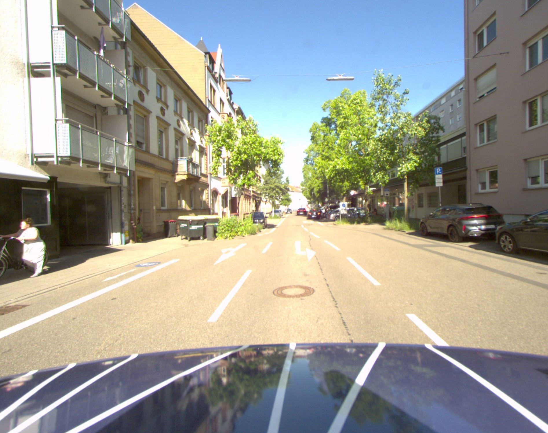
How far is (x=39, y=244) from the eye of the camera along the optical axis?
7.58 metres

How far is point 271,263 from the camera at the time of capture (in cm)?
827

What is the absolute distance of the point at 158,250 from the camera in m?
12.4

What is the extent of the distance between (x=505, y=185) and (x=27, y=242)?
19263 millimetres

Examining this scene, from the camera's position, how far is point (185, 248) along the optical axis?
1315 centimetres

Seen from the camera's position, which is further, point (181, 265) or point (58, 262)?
point (58, 262)

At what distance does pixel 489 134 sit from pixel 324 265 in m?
14.1

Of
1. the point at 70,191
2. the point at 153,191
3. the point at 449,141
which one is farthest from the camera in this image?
the point at 449,141

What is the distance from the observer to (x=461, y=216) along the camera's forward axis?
33.5 ft

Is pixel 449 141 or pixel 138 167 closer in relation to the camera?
pixel 138 167

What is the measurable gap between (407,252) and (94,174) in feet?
41.3

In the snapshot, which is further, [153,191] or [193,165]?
[193,165]

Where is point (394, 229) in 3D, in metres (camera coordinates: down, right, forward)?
(0.90, 8.21, 17.34)

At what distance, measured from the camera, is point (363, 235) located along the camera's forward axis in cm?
1550

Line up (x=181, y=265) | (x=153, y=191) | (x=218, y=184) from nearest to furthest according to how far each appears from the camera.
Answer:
(x=181, y=265)
(x=153, y=191)
(x=218, y=184)

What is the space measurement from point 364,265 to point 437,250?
13.5ft

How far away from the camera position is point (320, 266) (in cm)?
744

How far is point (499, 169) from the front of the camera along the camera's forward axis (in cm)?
1325

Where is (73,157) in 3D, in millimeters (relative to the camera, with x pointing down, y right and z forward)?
(-1844, -6188, 8692)

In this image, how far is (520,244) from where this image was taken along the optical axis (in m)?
7.32

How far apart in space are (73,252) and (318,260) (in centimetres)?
1071

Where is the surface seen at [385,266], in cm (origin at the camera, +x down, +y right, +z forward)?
(141, 318, 724)

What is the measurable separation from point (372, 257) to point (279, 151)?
953 centimetres
